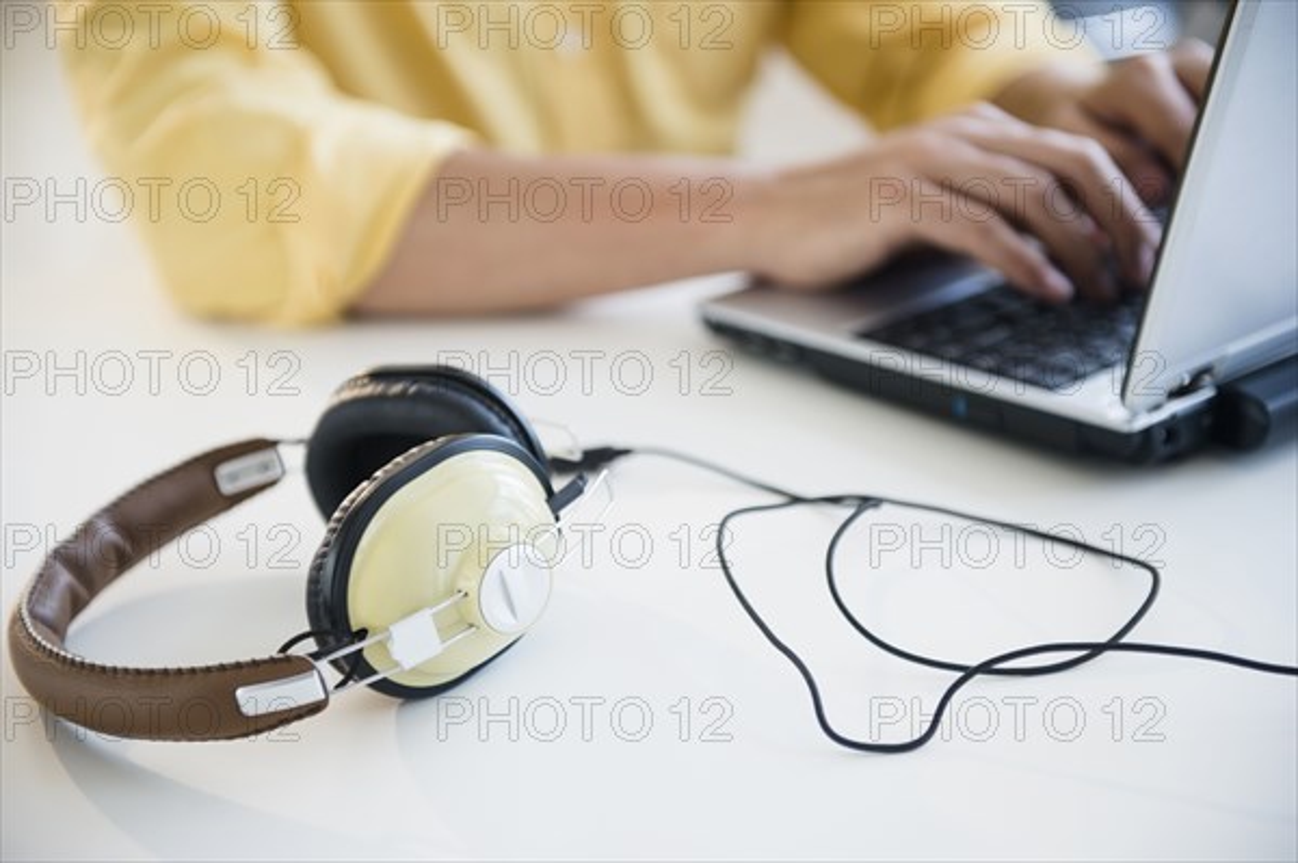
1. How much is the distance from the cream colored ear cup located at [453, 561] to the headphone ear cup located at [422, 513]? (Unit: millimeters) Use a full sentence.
The estimated distance from the headphone ear cup located at [422, 513] to the cream colored ear cup located at [453, 561] is 21 mm.
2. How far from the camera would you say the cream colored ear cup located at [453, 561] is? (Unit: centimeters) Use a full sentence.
From where the picture was taken, the cream colored ear cup located at [453, 561] is about 69 cm away.
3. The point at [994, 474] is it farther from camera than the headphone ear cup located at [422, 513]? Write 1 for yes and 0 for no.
1
